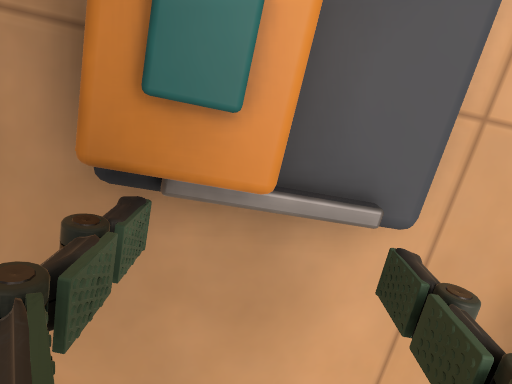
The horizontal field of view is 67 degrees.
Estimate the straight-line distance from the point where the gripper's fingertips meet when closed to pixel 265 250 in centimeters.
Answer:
10.1

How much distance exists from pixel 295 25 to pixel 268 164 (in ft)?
0.167

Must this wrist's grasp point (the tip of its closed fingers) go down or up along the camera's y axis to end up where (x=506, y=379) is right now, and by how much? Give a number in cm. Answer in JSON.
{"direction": "down", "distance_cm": 2.1}

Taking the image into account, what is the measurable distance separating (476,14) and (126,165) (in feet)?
0.567

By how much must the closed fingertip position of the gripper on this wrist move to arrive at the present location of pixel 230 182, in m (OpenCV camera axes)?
(-0.015, -0.033, -0.015)

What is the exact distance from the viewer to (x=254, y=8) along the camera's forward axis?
0.410 feet

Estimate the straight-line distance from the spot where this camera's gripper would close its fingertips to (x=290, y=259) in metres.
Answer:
0.109

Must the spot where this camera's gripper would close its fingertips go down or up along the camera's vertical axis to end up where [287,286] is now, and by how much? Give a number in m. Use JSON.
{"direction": "down", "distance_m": 0.039}

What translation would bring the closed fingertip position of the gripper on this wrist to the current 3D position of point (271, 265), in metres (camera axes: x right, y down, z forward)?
(0.006, 0.023, 0.105)

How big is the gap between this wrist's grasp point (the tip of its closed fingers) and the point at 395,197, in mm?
86

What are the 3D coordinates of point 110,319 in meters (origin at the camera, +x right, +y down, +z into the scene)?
(-0.101, 0.088, 0.270)

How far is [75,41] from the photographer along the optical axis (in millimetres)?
209

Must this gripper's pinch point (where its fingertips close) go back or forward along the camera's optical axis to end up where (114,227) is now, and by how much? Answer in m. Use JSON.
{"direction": "back", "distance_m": 0.025}

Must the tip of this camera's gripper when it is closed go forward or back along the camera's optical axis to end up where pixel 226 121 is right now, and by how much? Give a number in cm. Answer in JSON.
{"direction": "back", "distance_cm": 2.4}

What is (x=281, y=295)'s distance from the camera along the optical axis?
0.283 meters

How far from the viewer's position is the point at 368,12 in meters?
0.176

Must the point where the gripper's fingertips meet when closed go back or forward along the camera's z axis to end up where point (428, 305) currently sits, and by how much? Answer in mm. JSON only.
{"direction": "back", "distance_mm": 29}

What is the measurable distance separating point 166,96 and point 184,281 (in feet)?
0.547

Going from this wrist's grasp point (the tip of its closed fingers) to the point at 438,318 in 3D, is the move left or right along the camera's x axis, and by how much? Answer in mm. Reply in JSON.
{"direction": "right", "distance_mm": 57}

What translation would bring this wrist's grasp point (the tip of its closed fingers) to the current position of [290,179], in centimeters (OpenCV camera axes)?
(1.3, -3.5, 3.1)
